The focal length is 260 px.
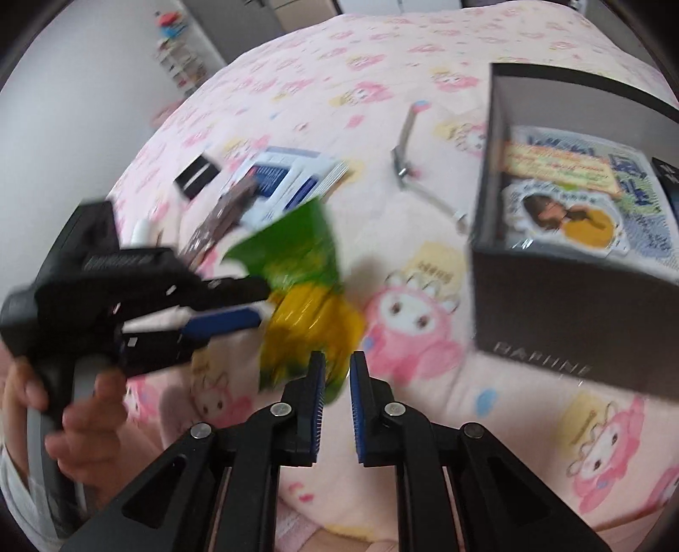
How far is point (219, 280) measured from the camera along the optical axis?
142 mm

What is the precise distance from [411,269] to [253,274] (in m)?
0.113

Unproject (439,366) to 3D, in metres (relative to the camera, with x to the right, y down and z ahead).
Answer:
(0.065, 0.047, 0.150)

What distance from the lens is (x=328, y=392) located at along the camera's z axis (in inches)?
6.44

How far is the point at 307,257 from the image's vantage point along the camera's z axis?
0.549 ft

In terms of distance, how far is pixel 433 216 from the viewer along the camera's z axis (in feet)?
0.628

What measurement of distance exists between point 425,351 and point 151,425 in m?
0.271

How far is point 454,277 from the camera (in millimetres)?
167

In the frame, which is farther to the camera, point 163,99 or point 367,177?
point 163,99

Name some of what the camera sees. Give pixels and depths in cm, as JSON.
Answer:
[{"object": "corn packet", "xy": [314, 314], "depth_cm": 16.0}, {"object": "black box", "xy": [552, 297], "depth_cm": 7.5}]

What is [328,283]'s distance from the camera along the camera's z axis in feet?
0.549

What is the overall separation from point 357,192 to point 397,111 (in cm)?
15.7

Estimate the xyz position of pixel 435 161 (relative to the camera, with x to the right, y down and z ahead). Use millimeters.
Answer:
(97, -126, 219)

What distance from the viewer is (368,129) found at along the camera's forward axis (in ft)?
0.878

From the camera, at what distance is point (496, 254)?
0.246 feet

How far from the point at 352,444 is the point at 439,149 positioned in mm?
273

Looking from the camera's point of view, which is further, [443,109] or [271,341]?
[443,109]

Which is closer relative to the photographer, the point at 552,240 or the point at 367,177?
the point at 552,240
